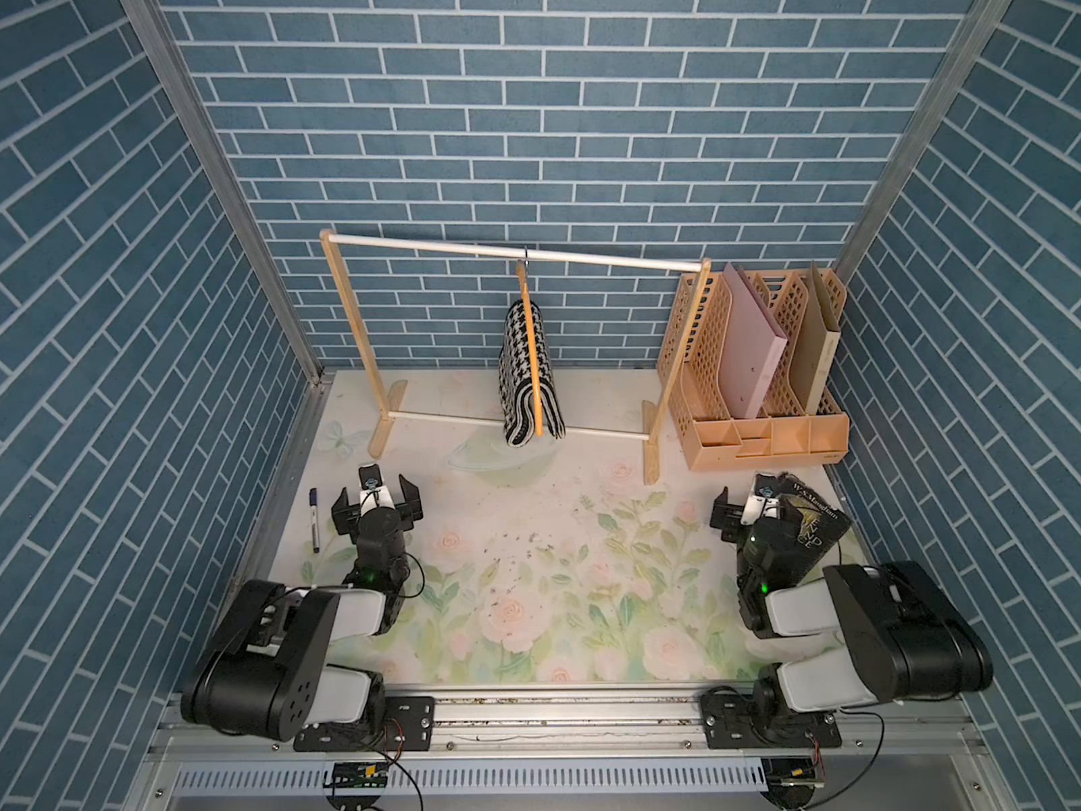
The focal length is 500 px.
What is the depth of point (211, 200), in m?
0.883
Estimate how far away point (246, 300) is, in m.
0.990
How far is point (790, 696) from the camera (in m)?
0.638
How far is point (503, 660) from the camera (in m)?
0.814
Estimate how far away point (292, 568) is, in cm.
91.9
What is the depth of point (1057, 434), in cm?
63.3
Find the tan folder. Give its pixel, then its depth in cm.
(819, 334), 90.1 cm
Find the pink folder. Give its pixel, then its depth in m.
(755, 342), 0.890 m
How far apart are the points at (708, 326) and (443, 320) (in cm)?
60.3
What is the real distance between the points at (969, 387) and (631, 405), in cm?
59.9
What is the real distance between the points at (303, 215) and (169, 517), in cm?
58.7
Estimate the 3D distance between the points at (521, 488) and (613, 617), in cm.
30.3
